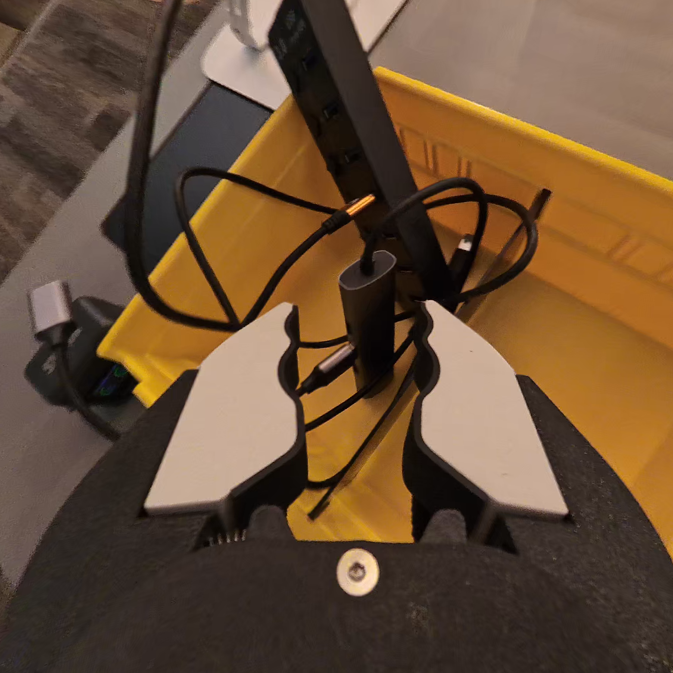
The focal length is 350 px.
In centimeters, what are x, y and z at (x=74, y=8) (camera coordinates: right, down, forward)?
(-127.9, -162.8, 178.2)

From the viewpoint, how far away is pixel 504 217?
198 millimetres

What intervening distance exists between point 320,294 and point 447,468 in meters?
0.220

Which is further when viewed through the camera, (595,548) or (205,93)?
(205,93)

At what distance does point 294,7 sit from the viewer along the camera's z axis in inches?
5.76

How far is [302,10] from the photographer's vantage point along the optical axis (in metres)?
0.144

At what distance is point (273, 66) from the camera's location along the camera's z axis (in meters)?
0.333

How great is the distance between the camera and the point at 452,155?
0.618 ft

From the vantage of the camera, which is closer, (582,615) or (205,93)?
(582,615)

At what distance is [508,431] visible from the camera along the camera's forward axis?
74 millimetres

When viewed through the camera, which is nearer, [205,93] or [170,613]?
[170,613]

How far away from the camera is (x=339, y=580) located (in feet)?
0.164

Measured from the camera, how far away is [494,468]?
6.7 cm

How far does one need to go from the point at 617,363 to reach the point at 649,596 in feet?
0.669

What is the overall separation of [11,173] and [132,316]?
6.987 ft

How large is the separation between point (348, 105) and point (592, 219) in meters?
0.130

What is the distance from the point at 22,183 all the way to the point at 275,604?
7.277 ft

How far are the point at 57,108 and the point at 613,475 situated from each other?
91.94 inches

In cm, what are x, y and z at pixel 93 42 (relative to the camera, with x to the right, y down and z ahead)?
(-112.0, -137.6, 167.8)

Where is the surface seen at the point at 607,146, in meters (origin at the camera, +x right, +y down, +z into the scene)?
(0.195, -0.137, 0.230)

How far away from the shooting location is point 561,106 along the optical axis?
24.5cm
